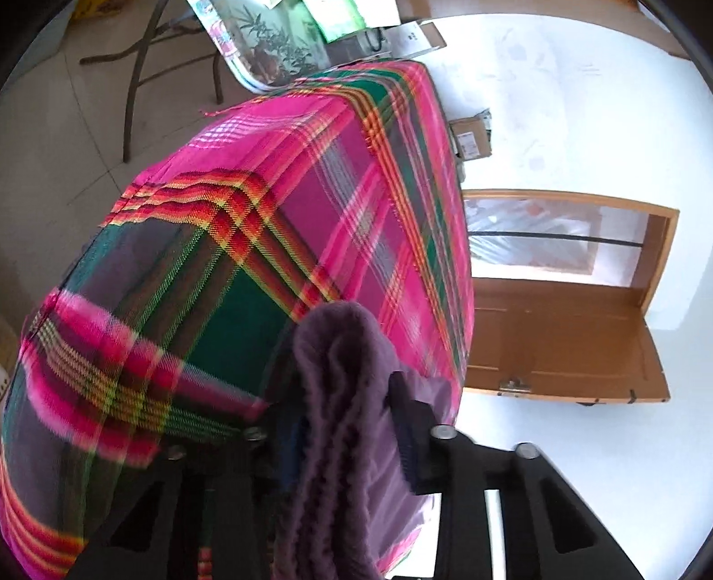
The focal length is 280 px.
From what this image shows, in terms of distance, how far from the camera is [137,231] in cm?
7.3

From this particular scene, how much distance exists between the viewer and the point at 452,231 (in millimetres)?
440

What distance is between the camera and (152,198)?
0.088 metres

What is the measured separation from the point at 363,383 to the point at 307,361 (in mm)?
25

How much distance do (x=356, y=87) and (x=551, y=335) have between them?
172.8 centimetres

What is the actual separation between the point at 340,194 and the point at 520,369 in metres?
1.492

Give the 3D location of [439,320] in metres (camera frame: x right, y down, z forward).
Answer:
(0.114, 0.041, 0.368)

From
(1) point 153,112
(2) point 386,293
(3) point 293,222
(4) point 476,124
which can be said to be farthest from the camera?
(4) point 476,124

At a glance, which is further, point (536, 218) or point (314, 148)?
point (536, 218)

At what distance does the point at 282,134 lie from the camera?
0.353ft

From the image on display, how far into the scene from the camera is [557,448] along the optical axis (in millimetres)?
1051

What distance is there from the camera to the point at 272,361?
0.355ft

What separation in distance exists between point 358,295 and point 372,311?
0.076 ft

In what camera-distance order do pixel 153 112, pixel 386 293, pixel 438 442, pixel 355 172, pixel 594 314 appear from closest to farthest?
pixel 438 442 → pixel 355 172 → pixel 386 293 → pixel 153 112 → pixel 594 314

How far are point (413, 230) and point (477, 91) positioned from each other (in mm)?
1242

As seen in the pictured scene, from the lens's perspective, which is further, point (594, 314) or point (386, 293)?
point (594, 314)

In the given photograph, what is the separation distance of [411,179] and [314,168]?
0.483 ft

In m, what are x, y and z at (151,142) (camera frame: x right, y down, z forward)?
(-0.559, -0.416, 0.531)

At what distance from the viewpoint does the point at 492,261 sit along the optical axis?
6.326 feet

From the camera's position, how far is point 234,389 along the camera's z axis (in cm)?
9.0

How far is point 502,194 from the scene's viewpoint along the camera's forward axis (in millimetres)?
1286

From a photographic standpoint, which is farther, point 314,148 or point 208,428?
point 314,148

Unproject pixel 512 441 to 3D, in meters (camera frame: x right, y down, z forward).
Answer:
(0.880, 0.830, 1.209)
